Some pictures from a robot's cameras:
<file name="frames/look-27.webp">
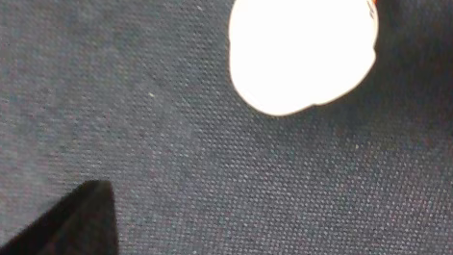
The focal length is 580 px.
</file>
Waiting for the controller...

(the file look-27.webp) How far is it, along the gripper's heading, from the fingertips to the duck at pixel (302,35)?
49 millimeters.

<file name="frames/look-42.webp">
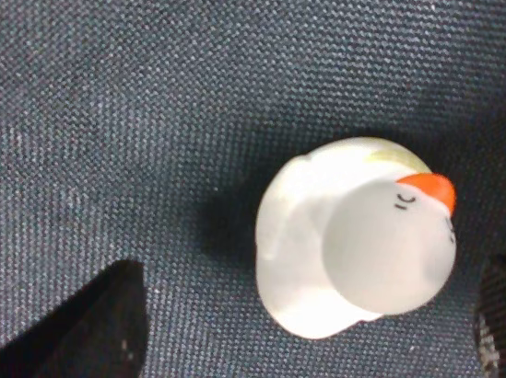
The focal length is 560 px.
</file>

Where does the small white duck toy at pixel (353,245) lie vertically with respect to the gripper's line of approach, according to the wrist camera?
17 millimeters up.

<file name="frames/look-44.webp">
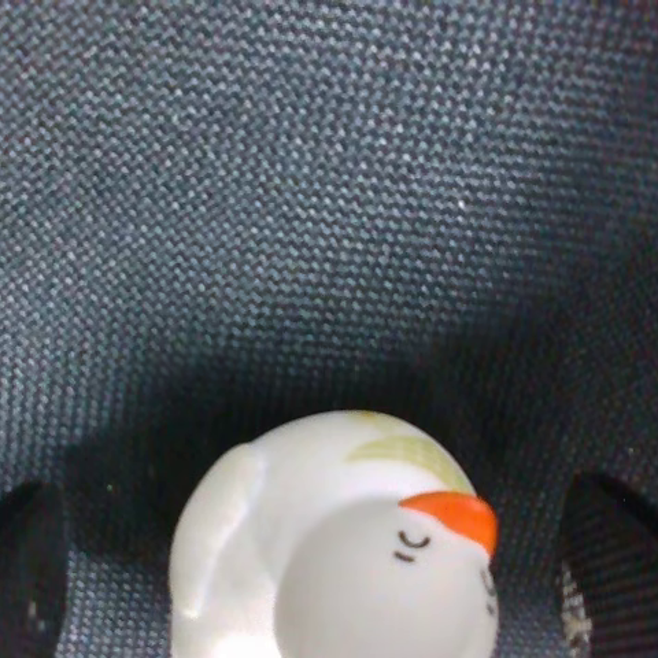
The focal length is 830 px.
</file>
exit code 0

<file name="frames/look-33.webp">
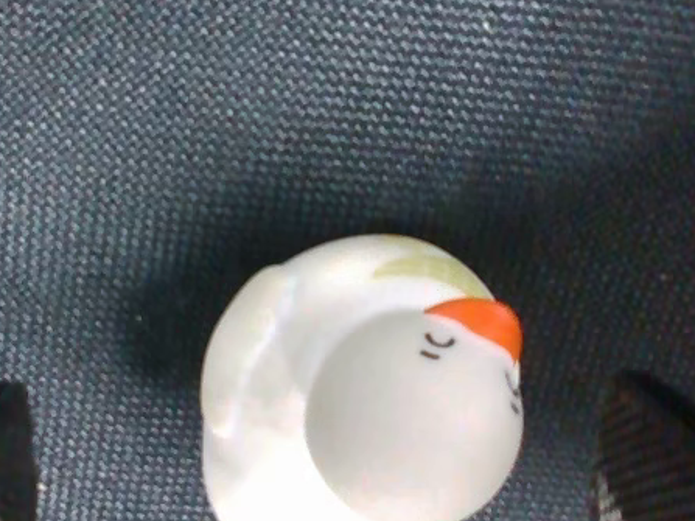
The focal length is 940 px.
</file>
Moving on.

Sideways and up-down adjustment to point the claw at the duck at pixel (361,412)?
6 millimeters right; 9 millimeters up.

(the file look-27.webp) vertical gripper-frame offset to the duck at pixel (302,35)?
24 millimeters up.

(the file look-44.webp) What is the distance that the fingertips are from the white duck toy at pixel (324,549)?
22 millimeters.

